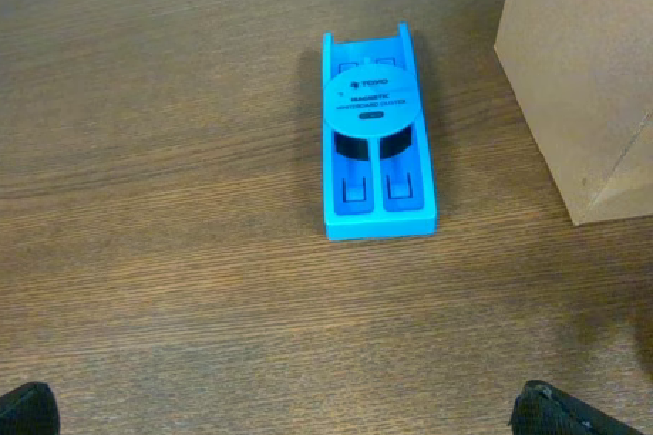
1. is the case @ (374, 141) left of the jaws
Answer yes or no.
No
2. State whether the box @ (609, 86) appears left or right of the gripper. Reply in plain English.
Right, judging by the image.
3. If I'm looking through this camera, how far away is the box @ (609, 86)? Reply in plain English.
17.5 cm.
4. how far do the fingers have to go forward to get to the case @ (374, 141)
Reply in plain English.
About 15.8 cm, forward only.
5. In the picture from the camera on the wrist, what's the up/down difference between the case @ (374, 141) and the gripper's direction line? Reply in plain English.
Just 1.6 cm up.
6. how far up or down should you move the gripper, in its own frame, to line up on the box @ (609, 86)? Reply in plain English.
Looks like 4.9 cm up.
